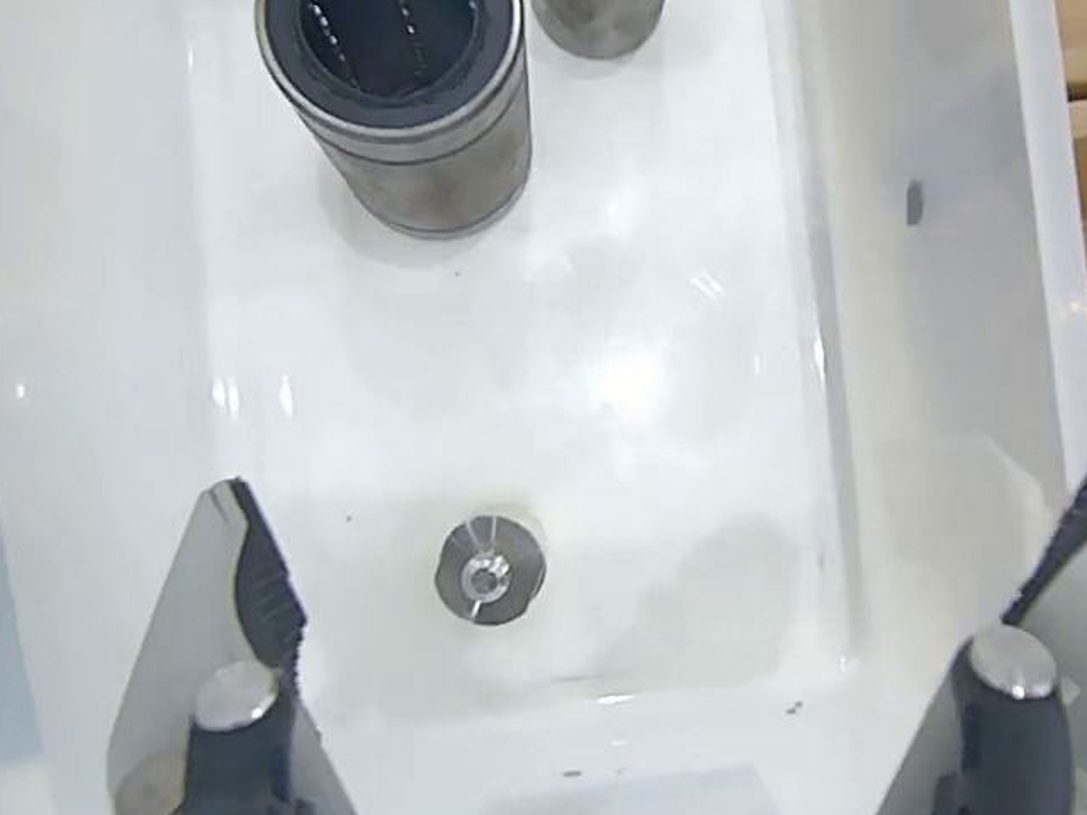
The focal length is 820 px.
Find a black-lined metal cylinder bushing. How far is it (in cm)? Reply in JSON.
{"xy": [388, 5], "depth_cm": 18.0}
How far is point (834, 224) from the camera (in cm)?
23.5
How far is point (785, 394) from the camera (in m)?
0.234
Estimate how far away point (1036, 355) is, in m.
0.146
